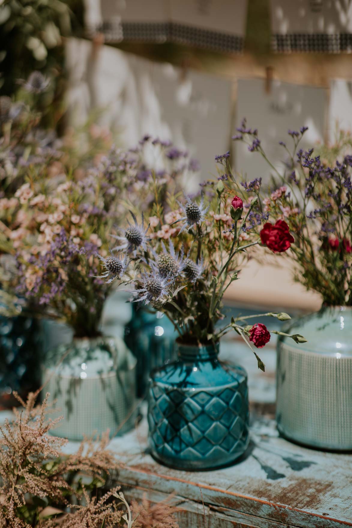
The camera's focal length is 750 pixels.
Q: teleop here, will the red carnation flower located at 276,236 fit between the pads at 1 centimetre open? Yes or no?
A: No.
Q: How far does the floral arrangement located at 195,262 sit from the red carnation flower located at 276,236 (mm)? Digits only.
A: 158
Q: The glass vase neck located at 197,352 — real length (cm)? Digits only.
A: 4.5
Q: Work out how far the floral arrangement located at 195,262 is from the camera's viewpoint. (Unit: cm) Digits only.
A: 83.6
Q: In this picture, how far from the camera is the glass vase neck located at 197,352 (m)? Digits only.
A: 0.829
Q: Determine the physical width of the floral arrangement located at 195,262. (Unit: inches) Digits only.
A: 7.9
